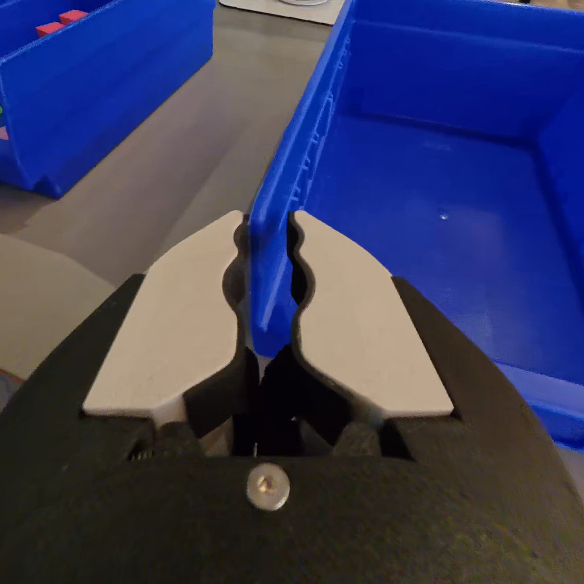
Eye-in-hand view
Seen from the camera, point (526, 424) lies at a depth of 69 millimeters.
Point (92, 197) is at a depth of 248 millimeters.
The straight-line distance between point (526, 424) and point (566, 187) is 290 millimeters.
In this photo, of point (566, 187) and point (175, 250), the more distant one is point (566, 187).
